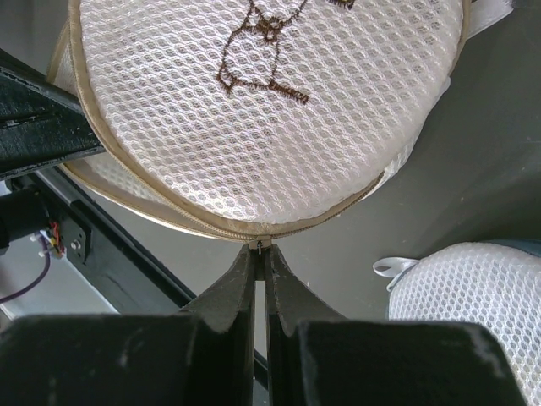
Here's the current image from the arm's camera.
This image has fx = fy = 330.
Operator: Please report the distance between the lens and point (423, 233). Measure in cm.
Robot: I'd estimate 21.2 centimeters.
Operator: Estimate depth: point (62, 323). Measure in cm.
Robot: Point (62, 323) sits about 3.3 centimeters away.
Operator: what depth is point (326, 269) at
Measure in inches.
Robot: Approximately 10.3 inches.
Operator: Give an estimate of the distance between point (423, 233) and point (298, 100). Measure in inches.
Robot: Straight line: 5.3 inches.
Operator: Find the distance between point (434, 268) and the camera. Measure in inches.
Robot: I'd say 7.3 inches.
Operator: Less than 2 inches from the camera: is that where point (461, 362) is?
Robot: Yes.
